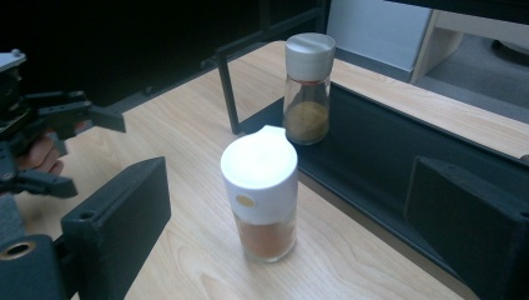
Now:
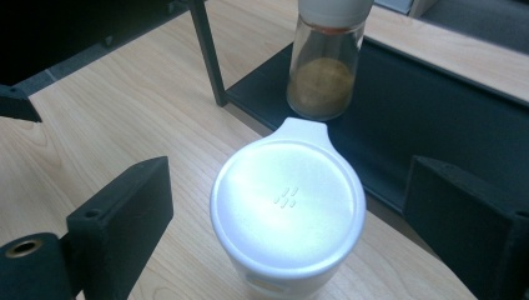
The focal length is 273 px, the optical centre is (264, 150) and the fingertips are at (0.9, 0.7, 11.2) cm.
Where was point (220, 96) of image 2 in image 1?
[235, 127]
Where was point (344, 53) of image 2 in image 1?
[319, 97]
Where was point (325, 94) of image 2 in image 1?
[307, 125]
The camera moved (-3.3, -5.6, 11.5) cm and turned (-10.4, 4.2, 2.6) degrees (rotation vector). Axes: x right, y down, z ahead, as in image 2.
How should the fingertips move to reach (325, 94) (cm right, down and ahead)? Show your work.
In image 1: (307, 125)
Lens distortion: small
With the camera's turn undone = (307, 125) rotated by (10.4, -4.2, -2.6) degrees = (285, 73)
Parallax in x = 285 − 325 = -40 px
Pixels from centre = 285 − 264 = 21 px
Depth = (focal length × move right − pixels from centre × move ahead) / parallax = (273 × (-3.3) − 21 × 11.5) / (-40) = (-900.9 − 241.5) / (-40) = -1142.4 / (-40) = 28.6 cm
Right of the camera = (x − centre x) × depth / focal length = (325 − 264) × 28.6 / 273 = 6.4 cm
Down from the camera = (y − centre y) × depth / focal length = (94 − 150) × 28.6 / 273 = -5.9 cm
Offset = (right, down, depth) − fingertips = (6.4, -5.9, 28.6) − (0.9, 0.7, 11.2) = (5.5, -6.6, 17.4) cm
If I closed now, would that point be between the fingertips? no
